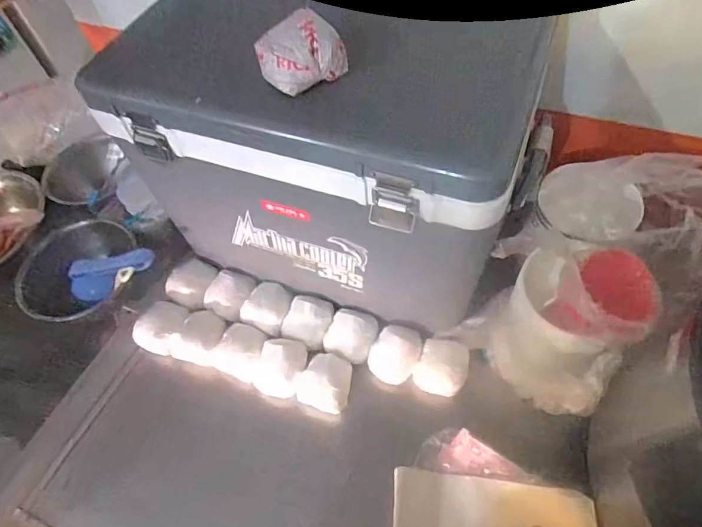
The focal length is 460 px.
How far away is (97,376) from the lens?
720 mm

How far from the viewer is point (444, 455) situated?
1.980ft

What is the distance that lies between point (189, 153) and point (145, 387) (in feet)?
1.309

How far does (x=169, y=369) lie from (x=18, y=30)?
191.9 cm

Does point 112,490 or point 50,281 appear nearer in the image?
point 112,490

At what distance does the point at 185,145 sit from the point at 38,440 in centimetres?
49.8

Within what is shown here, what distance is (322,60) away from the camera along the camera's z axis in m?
0.445

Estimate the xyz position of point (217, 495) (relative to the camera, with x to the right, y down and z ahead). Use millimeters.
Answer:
(-187, 326, 653)

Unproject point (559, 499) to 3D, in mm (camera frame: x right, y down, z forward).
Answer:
(250, 282, 551)

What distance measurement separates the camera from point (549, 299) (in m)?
0.527

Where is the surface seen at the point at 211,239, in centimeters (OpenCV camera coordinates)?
(-21.1, -3.6, 69.8)

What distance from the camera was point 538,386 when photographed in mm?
552

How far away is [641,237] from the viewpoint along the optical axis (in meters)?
0.525

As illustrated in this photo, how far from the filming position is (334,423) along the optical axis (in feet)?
2.184

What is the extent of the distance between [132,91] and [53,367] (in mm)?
646

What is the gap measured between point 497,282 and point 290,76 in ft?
1.293

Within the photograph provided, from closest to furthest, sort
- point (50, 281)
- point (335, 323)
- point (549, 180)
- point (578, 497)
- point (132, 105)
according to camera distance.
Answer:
point (132, 105) < point (578, 497) < point (549, 180) < point (335, 323) < point (50, 281)

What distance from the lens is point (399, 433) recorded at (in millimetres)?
684

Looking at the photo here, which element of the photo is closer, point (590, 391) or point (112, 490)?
point (590, 391)

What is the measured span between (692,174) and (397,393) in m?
0.483

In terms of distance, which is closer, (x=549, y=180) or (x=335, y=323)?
(x=549, y=180)

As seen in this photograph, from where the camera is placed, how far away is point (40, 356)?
2.841 feet

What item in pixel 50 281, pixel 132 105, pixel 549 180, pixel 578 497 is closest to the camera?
pixel 132 105
